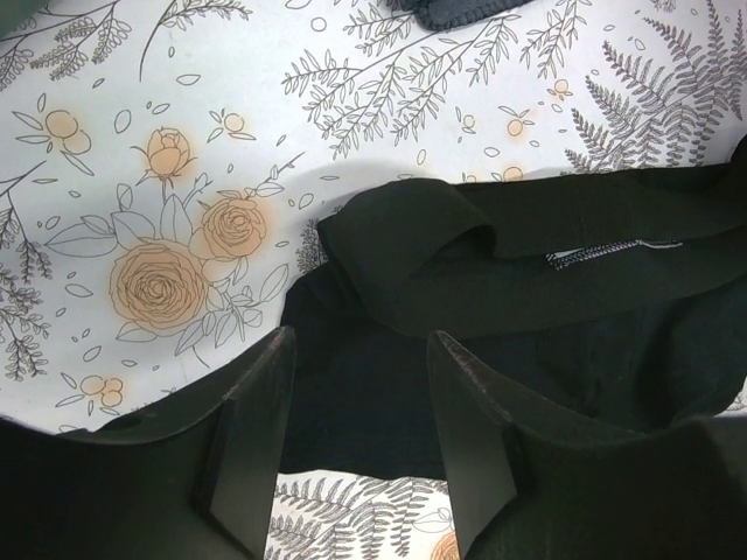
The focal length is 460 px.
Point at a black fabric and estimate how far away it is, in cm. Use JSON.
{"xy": [413, 244], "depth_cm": 16.9}
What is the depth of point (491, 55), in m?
0.22
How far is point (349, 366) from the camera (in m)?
0.22
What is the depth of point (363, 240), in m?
0.17
